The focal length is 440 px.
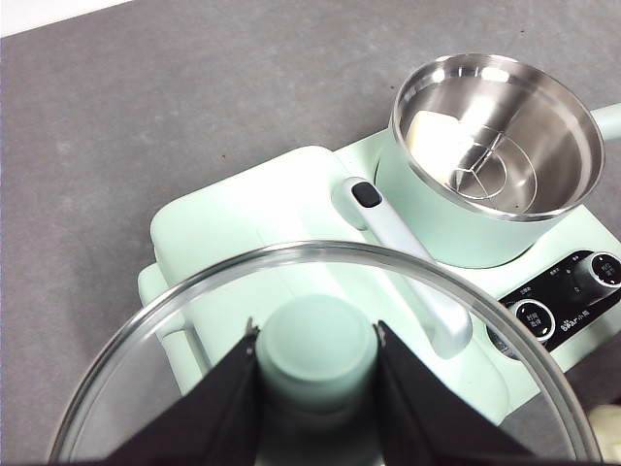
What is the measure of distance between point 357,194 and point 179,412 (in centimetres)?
24.6

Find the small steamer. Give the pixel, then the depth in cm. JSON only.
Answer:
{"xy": [427, 218], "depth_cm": 33.0}

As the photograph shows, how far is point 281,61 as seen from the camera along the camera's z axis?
0.548 meters

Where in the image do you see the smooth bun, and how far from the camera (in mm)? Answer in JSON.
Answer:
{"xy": [437, 141], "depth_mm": 356}

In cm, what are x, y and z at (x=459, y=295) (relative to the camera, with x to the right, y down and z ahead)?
(5.7, 2.5, 17.8)

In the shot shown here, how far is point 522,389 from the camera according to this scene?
32.0 centimetres

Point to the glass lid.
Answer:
[156,331]

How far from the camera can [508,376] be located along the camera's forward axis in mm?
324

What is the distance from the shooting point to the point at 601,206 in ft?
1.572

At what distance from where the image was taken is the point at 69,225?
0.421 meters

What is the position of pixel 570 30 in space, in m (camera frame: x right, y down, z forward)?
(0.354, -0.285, 0.620)

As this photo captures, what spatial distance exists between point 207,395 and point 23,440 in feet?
1.130

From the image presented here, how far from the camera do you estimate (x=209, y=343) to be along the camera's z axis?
29.5 centimetres

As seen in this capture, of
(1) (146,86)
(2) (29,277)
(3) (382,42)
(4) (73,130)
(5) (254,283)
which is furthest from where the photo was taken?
(3) (382,42)

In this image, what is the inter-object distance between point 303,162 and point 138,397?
0.700 feet

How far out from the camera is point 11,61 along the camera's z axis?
20.30 inches

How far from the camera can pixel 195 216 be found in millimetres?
336

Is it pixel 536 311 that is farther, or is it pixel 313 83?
pixel 313 83

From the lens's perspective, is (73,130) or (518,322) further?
(73,130)

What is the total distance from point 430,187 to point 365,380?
0.224 meters
